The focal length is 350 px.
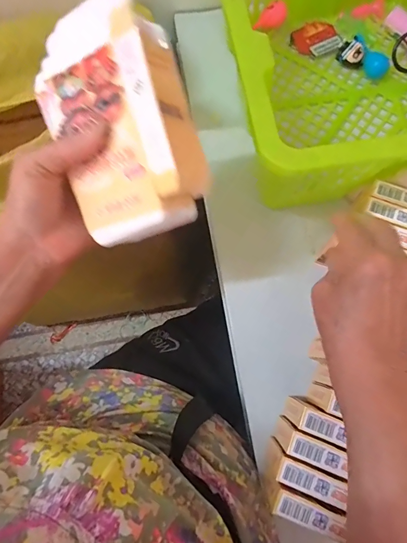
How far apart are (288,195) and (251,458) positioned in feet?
0.953

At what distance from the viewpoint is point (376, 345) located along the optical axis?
22.5 centimetres

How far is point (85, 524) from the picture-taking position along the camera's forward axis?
191 mm

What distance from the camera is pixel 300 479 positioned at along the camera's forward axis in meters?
0.294

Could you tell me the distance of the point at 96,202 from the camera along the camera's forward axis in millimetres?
257

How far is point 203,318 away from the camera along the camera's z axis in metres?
0.507

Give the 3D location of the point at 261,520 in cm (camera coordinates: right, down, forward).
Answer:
(5.2, 22.5, 31.2)

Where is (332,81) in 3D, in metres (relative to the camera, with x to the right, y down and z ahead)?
(0.172, -0.253, 0.460)

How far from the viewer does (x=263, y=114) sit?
0.268 meters

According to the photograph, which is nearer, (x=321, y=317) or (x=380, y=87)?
(x=321, y=317)

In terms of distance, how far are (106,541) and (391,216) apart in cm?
35.7

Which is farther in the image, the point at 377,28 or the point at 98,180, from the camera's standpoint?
the point at 377,28

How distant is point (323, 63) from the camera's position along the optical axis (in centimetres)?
46.7

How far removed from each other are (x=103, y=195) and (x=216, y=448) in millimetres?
249

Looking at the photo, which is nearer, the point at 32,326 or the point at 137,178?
the point at 137,178

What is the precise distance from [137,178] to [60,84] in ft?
0.286

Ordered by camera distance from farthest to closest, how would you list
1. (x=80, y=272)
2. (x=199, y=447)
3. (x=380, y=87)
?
(x=80, y=272) > (x=380, y=87) > (x=199, y=447)

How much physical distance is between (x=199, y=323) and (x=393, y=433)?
314 millimetres

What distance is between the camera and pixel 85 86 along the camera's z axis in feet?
0.785

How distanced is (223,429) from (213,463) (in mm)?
50

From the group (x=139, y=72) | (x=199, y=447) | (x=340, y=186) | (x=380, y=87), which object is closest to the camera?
(x=139, y=72)

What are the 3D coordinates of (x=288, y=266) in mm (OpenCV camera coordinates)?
(102, -7, 417)

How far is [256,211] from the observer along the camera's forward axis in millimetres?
417
